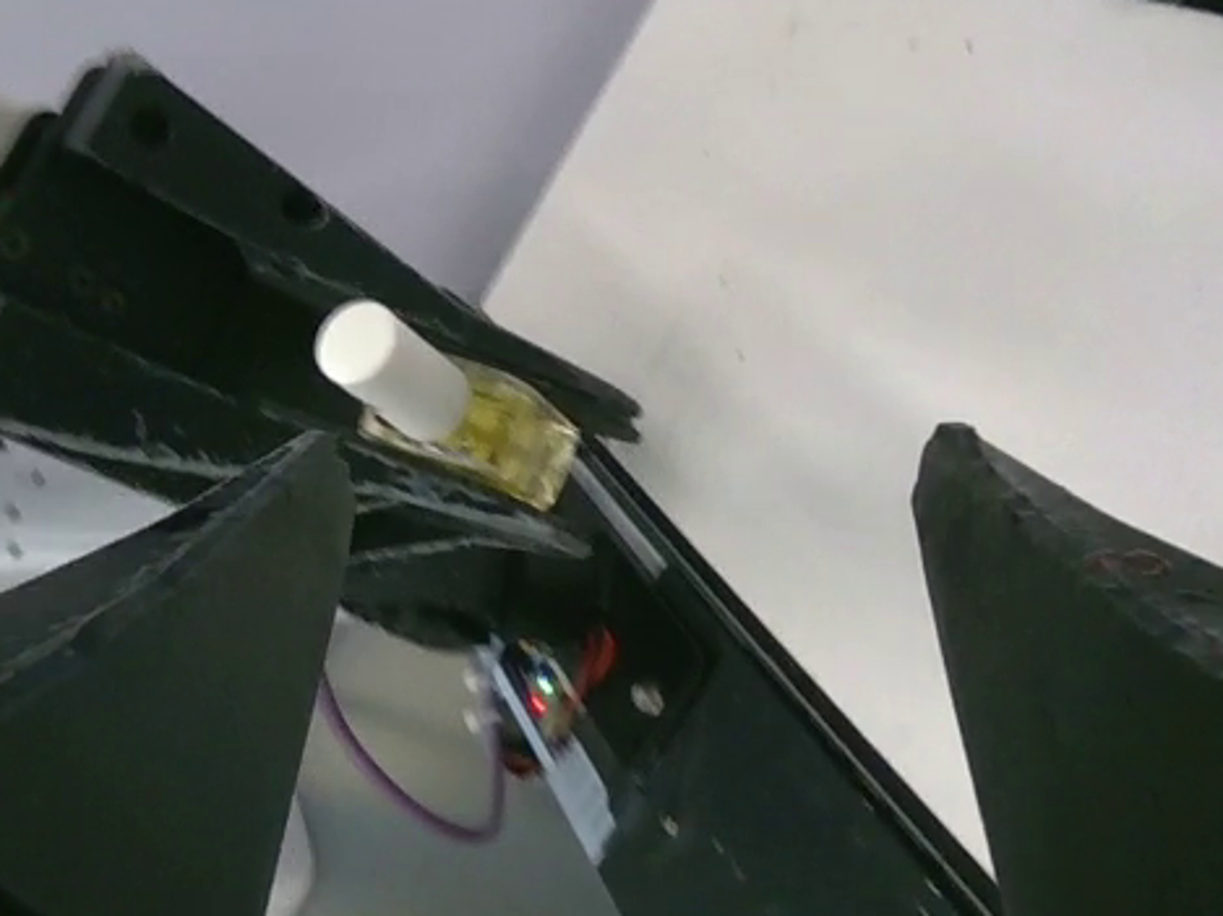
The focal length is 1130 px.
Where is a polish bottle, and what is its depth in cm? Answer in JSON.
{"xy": [449, 411], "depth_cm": 20.9}
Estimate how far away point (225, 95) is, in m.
0.715
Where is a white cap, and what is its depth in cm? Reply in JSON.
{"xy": [382, 358], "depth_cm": 19.0}
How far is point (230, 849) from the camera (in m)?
0.103
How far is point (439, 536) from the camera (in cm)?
25.2
